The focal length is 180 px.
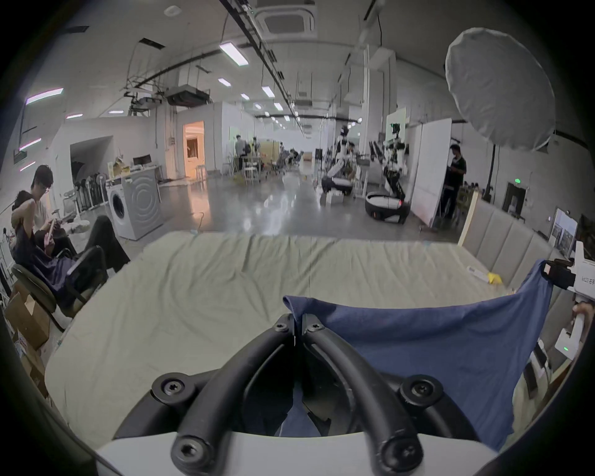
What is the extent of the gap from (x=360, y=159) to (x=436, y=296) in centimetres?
355.2

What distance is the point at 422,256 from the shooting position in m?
0.751

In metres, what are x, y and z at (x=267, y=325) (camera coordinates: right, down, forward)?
(-0.079, 0.228, 0.424)

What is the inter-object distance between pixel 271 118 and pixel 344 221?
5727mm

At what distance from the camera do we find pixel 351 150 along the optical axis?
11.614ft

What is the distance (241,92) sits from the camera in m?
5.136

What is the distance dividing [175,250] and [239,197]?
3.026m

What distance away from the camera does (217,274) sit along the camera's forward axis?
1.943 ft

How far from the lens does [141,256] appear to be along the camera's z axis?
63.0 cm

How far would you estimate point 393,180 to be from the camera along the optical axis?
2.314 metres

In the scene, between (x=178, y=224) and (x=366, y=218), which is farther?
(x=366, y=218)

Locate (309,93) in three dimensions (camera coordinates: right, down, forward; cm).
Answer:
(45.5, -575.7, 545.0)

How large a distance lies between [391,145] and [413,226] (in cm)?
130.8

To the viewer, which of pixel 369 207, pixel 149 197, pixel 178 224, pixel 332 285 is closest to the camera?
pixel 332 285

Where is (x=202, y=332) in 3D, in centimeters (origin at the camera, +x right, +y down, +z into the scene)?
(-25.0, 24.6, 37.6)

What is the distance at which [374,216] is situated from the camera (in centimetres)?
254.5

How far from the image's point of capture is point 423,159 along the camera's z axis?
7.997ft

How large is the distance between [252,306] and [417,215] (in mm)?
3272

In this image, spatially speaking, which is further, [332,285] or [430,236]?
[430,236]

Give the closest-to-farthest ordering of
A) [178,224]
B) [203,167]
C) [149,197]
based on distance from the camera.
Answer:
[149,197]
[178,224]
[203,167]

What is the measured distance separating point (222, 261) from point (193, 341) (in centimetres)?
36.0

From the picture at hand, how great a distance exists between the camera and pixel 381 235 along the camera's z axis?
2.104 metres

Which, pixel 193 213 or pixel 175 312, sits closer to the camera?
pixel 175 312
